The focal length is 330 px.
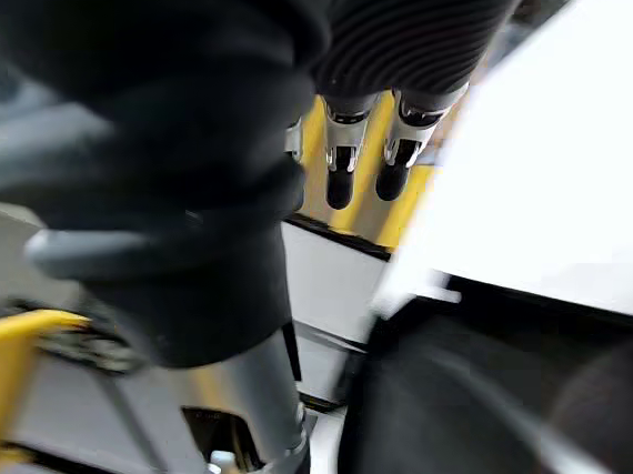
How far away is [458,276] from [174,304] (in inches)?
4.21

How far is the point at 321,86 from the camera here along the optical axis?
7.4 cm

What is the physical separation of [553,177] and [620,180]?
0.098ft

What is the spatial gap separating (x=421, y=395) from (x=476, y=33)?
0.353 ft

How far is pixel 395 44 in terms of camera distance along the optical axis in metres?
0.064

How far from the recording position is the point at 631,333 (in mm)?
85

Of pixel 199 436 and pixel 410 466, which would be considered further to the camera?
pixel 410 466

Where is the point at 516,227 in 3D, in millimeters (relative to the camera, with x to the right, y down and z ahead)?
(85, -4, 140)

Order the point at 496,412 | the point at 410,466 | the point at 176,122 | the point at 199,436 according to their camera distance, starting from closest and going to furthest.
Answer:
1. the point at 176,122
2. the point at 199,436
3. the point at 496,412
4. the point at 410,466

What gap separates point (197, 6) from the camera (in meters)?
0.040

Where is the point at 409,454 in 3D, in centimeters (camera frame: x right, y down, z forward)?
(4.0, 9.4, 13.6)

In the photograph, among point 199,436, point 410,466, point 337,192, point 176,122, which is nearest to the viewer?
point 176,122

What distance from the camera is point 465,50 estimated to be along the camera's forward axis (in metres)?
0.069

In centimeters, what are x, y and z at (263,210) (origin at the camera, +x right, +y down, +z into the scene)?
(-1.0, -0.5, 6.1)

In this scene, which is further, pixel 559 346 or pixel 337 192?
pixel 337 192

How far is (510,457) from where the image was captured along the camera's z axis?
0.101 m

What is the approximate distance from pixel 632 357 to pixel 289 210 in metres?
0.098

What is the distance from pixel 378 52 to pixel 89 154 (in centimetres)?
5.3

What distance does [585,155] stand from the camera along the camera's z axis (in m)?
0.121

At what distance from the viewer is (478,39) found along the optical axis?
0.067 m

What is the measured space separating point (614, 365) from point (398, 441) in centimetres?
8.5

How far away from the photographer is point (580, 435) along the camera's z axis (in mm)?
86

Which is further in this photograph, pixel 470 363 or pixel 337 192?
pixel 337 192
